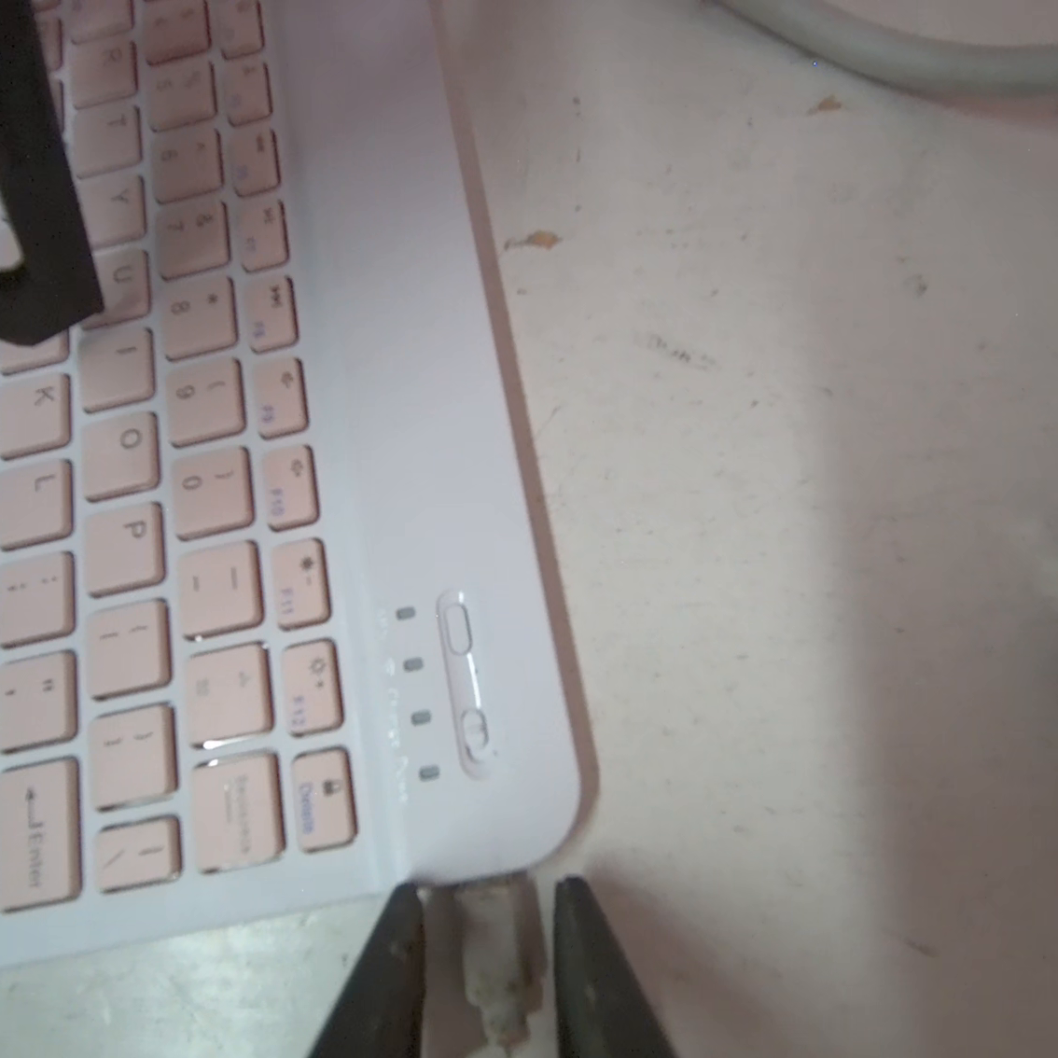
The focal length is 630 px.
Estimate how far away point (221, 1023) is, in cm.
9.7
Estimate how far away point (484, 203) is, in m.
0.126
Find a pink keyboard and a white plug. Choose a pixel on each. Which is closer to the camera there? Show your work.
Pink keyboard: pixel (405, 389), depth ≈ 11.7 cm
White plug: pixel (494, 953), depth ≈ 9.3 cm
Depths: 9.3 < 11.7
Closer: white plug
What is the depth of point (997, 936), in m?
0.092
